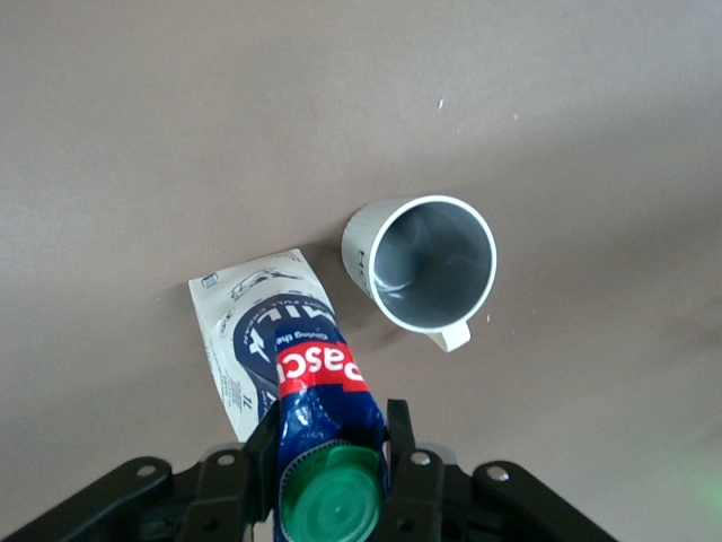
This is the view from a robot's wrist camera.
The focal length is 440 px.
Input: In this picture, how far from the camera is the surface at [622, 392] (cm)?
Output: That's 44.1cm.
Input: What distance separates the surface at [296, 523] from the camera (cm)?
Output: 12.1cm.
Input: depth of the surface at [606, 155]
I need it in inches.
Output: That's 15.2in.
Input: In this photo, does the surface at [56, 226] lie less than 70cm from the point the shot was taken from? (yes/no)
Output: yes
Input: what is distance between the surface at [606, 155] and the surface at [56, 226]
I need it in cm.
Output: They're about 44.0cm apart.
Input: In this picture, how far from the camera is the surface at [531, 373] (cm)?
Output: Roughly 40.9cm from the viewpoint.
